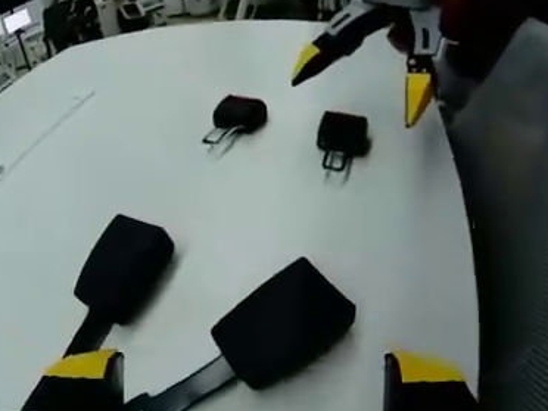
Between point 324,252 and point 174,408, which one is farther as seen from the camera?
point 324,252

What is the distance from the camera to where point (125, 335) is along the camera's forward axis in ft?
0.60

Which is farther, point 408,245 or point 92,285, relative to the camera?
point 408,245

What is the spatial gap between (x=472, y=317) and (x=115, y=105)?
52.4 centimetres

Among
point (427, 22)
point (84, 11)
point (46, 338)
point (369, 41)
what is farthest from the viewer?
point (84, 11)

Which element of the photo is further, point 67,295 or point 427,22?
point 427,22

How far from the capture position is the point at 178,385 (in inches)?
6.27

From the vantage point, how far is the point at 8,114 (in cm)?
50.8

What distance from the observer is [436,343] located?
0.563 ft

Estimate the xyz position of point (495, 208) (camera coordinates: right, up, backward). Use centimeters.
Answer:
(20.8, -0.3, -24.0)

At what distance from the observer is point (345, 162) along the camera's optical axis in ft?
0.96

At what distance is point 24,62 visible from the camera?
2664mm

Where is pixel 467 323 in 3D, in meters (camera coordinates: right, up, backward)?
(0.137, -0.082, -0.178)

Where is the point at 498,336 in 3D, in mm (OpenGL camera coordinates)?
(172, -98, -177)

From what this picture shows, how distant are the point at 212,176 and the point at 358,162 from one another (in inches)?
5.60

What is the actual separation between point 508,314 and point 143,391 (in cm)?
26.3

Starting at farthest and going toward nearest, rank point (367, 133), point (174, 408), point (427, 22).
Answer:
point (367, 133)
point (427, 22)
point (174, 408)

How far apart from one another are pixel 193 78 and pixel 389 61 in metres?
0.35

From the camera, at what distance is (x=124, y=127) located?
37.6 cm

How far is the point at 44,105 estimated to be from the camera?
0.49 m

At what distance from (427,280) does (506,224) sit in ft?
0.33

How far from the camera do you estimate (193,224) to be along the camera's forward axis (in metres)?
0.25

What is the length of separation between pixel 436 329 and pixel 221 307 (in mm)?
147
